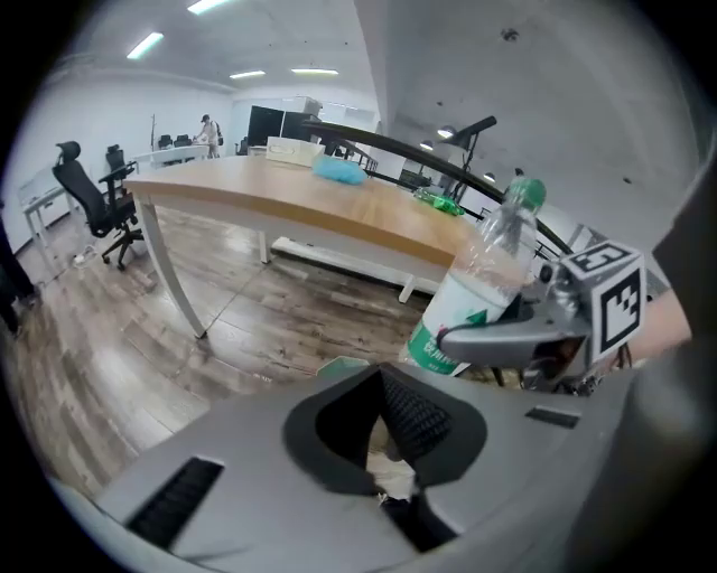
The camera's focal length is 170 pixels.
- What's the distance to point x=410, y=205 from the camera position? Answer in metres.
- 0.465 metres.
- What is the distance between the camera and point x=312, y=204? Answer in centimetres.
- 22.0 centimetres.
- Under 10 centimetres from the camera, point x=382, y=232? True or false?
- False.
